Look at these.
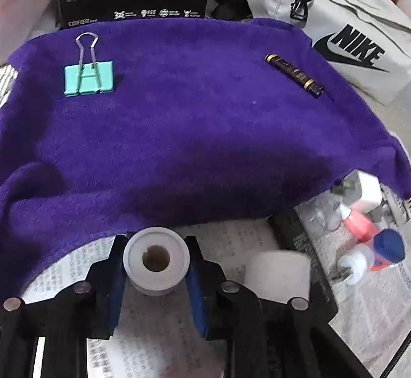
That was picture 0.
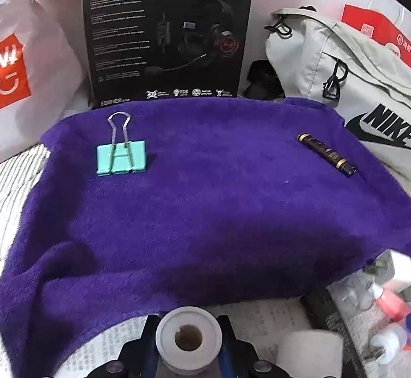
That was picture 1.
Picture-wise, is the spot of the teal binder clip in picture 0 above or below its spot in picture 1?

above

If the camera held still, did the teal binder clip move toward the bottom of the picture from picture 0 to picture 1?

yes

